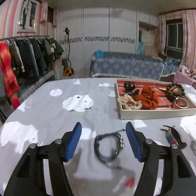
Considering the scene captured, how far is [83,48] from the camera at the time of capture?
2.985 m

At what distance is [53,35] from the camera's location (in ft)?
8.224

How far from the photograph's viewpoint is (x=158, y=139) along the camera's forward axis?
17.7 centimetres

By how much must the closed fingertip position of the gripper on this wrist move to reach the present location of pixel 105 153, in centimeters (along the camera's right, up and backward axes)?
(0.7, -7.7, -3.6)

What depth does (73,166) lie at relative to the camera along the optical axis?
5.43 inches

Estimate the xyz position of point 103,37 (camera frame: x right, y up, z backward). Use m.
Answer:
(0.176, 2.124, -2.780)

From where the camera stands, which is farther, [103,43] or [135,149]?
[103,43]

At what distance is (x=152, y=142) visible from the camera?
6.6 centimetres

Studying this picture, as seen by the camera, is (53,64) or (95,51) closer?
(53,64)

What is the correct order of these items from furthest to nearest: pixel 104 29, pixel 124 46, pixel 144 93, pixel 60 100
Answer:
pixel 124 46 > pixel 104 29 > pixel 60 100 > pixel 144 93

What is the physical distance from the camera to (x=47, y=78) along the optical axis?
1.977 metres

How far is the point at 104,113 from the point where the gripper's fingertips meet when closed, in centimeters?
14.4

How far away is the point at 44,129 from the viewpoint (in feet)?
0.702

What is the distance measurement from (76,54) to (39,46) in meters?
1.941

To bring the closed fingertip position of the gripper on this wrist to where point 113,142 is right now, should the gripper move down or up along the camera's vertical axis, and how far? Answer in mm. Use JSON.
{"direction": "down", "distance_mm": 63}

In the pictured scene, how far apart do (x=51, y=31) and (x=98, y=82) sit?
3.331 metres

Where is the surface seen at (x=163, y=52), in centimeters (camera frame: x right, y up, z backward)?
(235.5, 168.9, -242.5)

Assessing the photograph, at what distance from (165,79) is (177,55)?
1640 millimetres

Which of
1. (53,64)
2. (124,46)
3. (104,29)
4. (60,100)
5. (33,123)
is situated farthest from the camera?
(124,46)

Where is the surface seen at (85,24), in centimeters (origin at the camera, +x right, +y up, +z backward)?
(-48.1, 258.2, -249.6)

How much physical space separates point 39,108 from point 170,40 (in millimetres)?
3925

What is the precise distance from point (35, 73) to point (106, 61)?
1.237 meters

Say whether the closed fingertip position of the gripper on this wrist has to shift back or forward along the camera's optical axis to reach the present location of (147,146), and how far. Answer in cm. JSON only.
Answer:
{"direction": "back", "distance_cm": 6.6}

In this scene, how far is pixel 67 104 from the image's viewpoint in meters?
0.311

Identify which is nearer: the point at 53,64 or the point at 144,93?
the point at 144,93

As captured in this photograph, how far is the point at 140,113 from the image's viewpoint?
0.232m

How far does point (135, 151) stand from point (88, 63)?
3.495 m
